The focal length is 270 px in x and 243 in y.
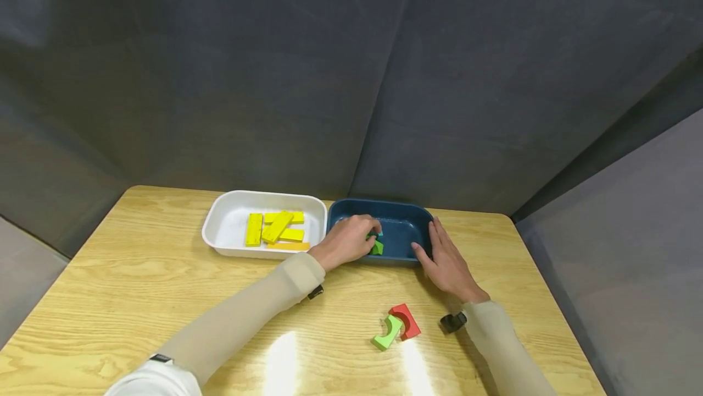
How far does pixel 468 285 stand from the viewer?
0.47m

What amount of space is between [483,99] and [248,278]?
563 mm

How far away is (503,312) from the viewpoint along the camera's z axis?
1.386ft

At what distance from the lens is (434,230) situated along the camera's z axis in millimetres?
574

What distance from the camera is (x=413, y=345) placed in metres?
0.48

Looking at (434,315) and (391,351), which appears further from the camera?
(434,315)

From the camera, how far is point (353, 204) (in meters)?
0.63

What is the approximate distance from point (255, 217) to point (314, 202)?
0.14 m

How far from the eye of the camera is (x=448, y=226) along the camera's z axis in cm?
67.9

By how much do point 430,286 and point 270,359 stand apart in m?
0.34

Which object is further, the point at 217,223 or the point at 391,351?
the point at 217,223

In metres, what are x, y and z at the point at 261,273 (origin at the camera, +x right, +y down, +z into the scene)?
(-0.164, 0.172, 0.546)

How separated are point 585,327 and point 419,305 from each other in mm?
352

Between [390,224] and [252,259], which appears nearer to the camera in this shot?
[252,259]

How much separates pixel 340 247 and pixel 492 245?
41.9cm

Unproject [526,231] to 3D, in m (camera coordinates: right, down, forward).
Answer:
(0.500, 0.104, 0.731)

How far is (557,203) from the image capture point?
642 millimetres

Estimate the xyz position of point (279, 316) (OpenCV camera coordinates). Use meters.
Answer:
(-0.116, 0.245, 0.496)

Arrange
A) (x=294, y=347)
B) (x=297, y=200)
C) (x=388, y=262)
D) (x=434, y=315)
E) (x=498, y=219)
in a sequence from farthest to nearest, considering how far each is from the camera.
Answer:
(x=498, y=219), (x=297, y=200), (x=388, y=262), (x=434, y=315), (x=294, y=347)

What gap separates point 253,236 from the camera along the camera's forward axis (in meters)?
0.58

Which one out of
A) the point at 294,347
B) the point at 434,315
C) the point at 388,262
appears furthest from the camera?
the point at 388,262

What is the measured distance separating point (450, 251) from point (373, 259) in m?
0.16

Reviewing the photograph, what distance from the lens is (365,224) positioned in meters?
0.48
